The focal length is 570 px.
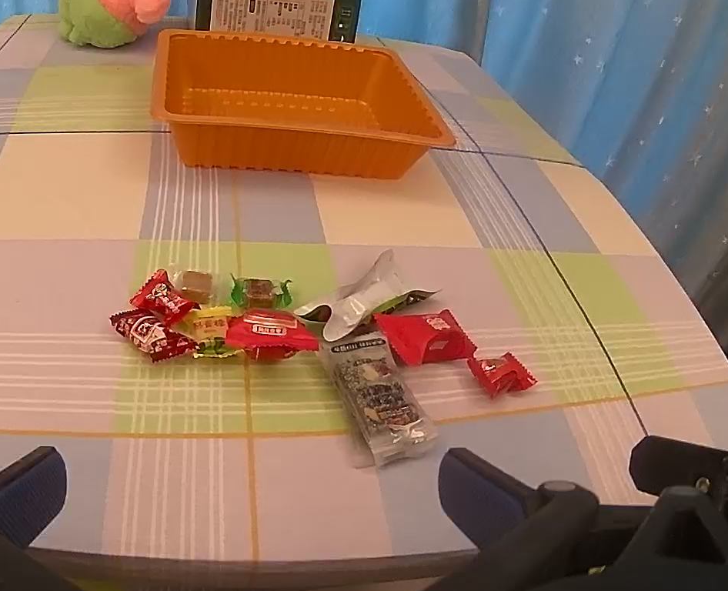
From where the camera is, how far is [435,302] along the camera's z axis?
1.442 feet

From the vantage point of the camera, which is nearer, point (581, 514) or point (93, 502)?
point (581, 514)

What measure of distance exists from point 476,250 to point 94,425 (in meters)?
0.349

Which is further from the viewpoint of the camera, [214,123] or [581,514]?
[214,123]

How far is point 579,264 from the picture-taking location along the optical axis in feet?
1.751

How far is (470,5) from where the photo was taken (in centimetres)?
92.2

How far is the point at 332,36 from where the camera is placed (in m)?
0.688

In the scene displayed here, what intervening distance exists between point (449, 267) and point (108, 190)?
0.295 meters

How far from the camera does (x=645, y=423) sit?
1.305 ft

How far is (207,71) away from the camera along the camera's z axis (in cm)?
59.0

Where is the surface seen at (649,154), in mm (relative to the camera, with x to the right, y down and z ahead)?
(653, -312, 1152)

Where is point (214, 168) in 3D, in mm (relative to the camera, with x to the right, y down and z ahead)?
(-134, -118, 503)

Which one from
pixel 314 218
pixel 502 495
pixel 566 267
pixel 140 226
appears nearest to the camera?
pixel 502 495

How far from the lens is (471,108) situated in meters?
0.755

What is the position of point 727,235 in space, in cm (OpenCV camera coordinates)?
(85.7, -14.2, 113.5)

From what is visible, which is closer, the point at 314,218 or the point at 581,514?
the point at 581,514

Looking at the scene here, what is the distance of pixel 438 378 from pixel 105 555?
235 millimetres

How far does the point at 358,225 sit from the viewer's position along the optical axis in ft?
1.604

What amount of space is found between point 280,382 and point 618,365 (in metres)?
0.278

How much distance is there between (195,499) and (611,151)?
3.882ft

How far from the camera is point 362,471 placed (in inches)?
12.38

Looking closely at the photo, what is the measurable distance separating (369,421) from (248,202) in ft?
0.790

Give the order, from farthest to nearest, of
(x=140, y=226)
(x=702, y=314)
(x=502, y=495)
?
(x=702, y=314)
(x=140, y=226)
(x=502, y=495)
